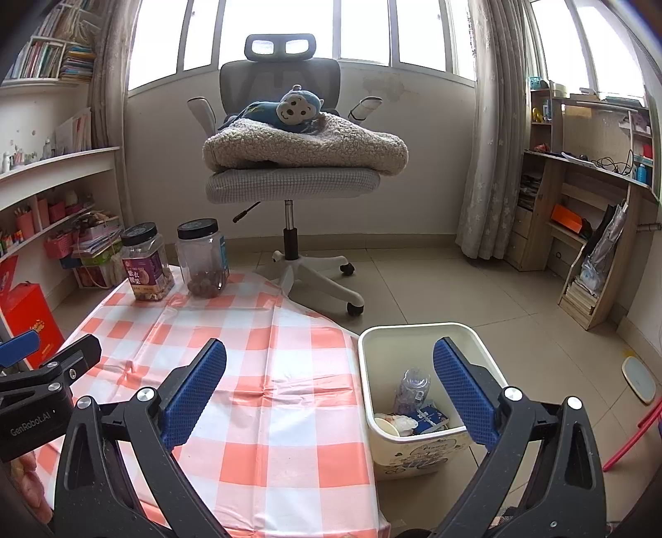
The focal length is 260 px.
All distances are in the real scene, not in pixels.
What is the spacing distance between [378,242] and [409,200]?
31.0 centimetres

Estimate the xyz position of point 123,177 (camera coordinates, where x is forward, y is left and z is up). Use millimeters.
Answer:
(1003, 1157, 521)

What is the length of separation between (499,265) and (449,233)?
38.2 centimetres

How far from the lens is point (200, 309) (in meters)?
0.474

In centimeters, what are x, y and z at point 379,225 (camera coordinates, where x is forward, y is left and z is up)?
(143.1, -27.6, 25.6)

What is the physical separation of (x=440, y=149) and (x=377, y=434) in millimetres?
1463

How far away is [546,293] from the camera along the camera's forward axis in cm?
99.6

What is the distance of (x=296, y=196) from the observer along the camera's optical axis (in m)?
0.591

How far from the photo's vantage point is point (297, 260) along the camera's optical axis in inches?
36.62

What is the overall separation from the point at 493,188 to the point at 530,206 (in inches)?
11.18

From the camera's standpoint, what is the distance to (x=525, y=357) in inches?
25.82

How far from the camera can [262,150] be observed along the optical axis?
0.543 metres

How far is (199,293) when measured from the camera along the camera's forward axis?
0.519 meters

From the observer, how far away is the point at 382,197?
136.1 centimetres

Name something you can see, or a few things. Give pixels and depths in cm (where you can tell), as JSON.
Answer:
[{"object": "grey office chair", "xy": [292, 185], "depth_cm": 56.4}, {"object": "cream trash bin", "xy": [375, 344], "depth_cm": 44.1}, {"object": "crushed clear plastic bottle", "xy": [412, 389]}, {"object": "blue carton", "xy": [430, 418], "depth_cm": 42.6}, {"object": "white paper cup", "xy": [389, 426]}]

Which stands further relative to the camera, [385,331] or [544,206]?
[544,206]

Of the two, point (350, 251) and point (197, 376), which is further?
point (350, 251)

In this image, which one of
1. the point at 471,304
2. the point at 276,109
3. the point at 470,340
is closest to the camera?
the point at 470,340
